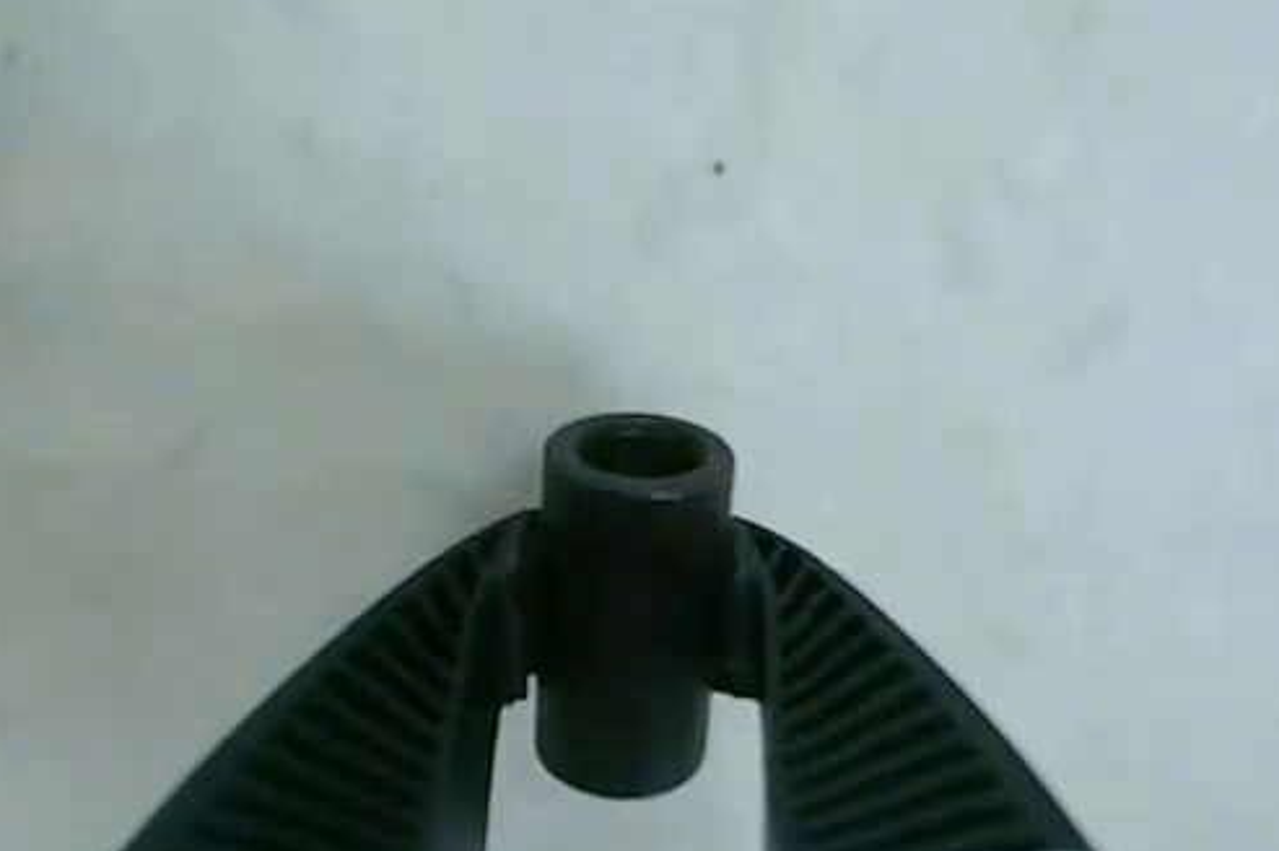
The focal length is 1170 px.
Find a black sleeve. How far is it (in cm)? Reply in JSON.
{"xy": [631, 600], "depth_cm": 12.2}
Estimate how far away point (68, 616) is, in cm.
16.3
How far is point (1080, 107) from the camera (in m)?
0.15
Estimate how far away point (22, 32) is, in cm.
14.2
